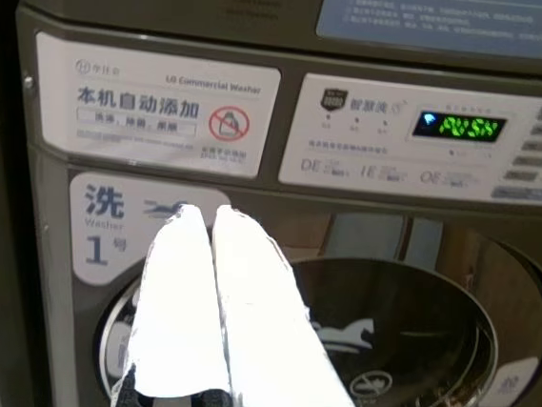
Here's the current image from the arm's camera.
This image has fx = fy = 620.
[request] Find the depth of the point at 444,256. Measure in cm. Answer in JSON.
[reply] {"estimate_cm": 64.8}
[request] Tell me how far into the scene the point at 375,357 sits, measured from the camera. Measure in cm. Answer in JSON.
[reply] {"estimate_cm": 78.1}
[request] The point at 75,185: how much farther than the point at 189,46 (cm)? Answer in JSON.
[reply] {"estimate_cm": 8.4}
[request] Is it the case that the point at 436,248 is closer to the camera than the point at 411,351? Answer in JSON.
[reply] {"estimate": true}
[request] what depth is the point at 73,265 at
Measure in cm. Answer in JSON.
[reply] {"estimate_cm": 61.8}
